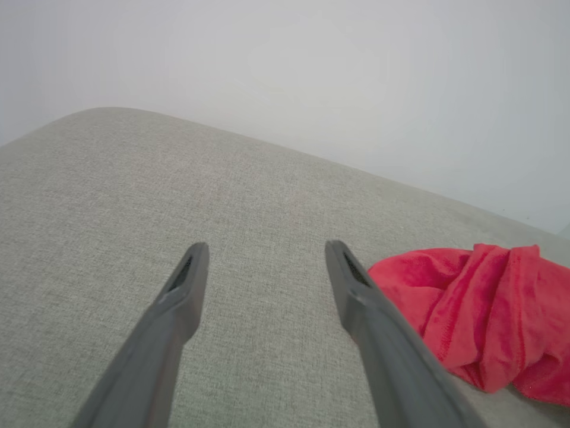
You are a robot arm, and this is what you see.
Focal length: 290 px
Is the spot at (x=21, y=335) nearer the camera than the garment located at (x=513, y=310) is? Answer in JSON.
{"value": true}
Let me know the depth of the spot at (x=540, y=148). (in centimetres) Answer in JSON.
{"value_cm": 60.4}
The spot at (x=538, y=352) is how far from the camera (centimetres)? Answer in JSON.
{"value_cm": 18.5}
